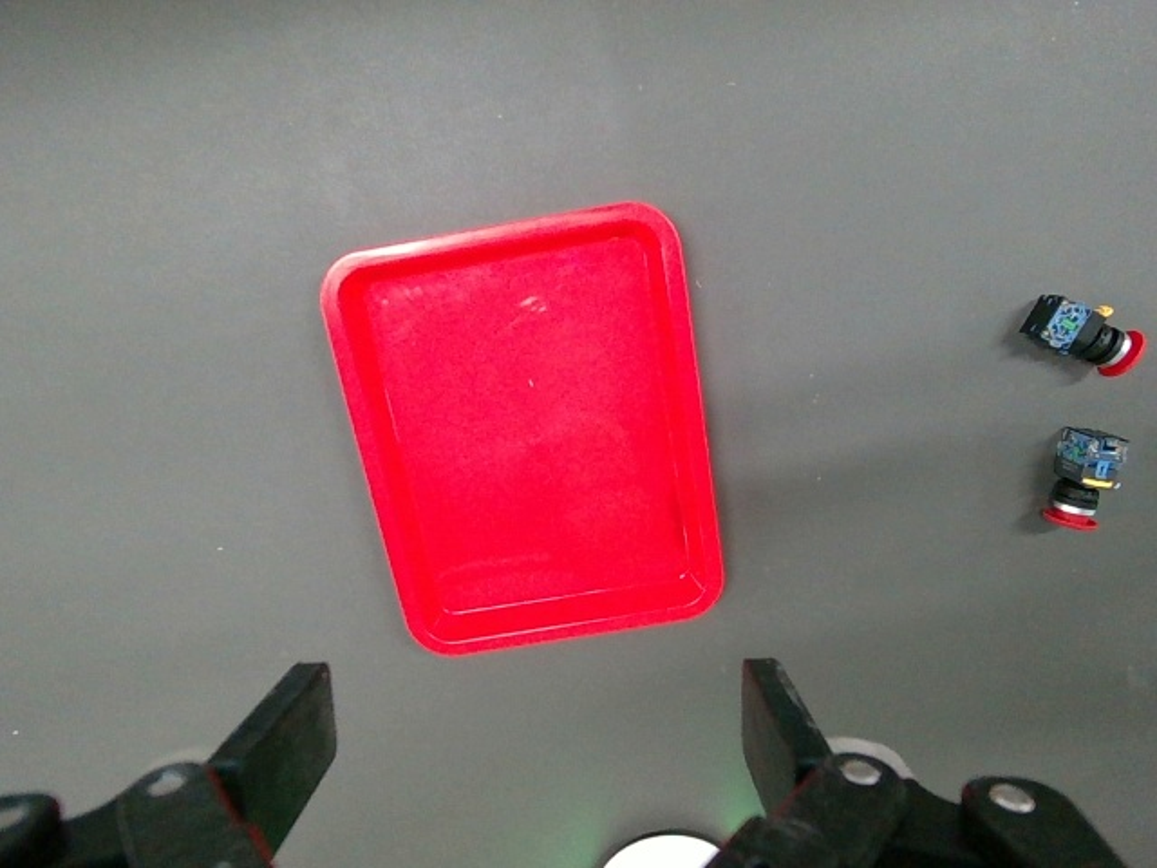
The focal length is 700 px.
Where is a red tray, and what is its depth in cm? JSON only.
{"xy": [516, 357], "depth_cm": 54.6}
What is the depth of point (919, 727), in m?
0.640
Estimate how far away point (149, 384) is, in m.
0.549
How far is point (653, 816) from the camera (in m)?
0.663
